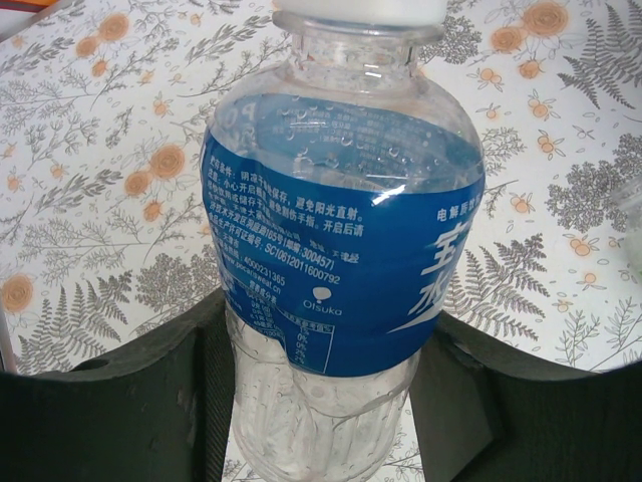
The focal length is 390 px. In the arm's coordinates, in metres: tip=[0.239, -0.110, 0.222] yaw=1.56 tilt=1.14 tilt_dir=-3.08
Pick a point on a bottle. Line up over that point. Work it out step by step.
Bottle: pixel (342, 168)
Where the gripper would land: (320, 291)
Error right in the image ≈ 0.019 m
Error up in the image ≈ 0.012 m
Image right, in the arm's axes = (cos(yaw), sin(yaw)) = (cos(1.56), sin(1.56)) = (0.011, 1.000)
Image up, in the arm's axes = (-sin(yaw), cos(yaw)) = (-1.000, 0.011)
Move = error right × image right + error up × image up = 0.019 × (0.011, 1.000) + 0.012 × (-1.000, 0.011) = (-0.012, 0.019) m
Target = tip + move = (0.239, -0.110) + (-0.012, 0.019) = (0.227, -0.091) m
Length of the move = √((-0.012)² + 0.019²) = 0.022 m
Lined up before moving (within 0.02 m)? 0.022 ≥ 0.02, so no
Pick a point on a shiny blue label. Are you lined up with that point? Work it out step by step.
Shiny blue label: pixel (337, 271)
Where the gripper would land: (320, 291)
Error right in the image ≈ 0.016 m
Error up in the image ≈ -0.006 m, ignoring height (the point only appears above the landing spot because of the viewpoint)
Image right, in the arm's axes = (cos(yaw), sin(yaw)) = (cos(1.56), sin(1.56)) = (0.011, 1.000)
Image up, in the arm's axes = (-sin(yaw), cos(yaw)) = (-1.000, 0.011)
Move = error right × image right + error up × image up = 0.016 × (0.011, 1.000) + (-0.006) × (-1.000, 0.011) = (0.006, 0.016) m
Target = tip + move = (0.239, -0.110) + (0.006, 0.016) = (0.245, -0.094) m
Length of the move = √(0.006² + 0.016²) = 0.017 m
Lined up (within 0.02 m)? 0.017 < 0.02, so yes
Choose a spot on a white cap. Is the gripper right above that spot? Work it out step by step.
White cap: pixel (395, 15)
Where the gripper would land: (320, 291)
Error right in the image ≈ 0.030 m
Error up in the image ≈ 0.042 m
Image right, in the arm's axes = (cos(yaw), sin(yaw)) = (cos(1.56), sin(1.56)) = (0.011, 1.000)
Image up, in the arm's axes = (-sin(yaw), cos(yaw)) = (-1.000, 0.011)
Move = error right × image right + error up × image up = 0.030 × (0.011, 1.000) + 0.042 × (-1.000, 0.011) = (-0.042, 0.030) m
Target = tip + move = (0.239, -0.110) + (-0.042, 0.030) = (0.197, -0.080) m
Length of the move = √((-0.042)² + 0.030²) = 0.052 m
Lined up (within 0.02 m)? 0.052 ≥ 0.02, so no
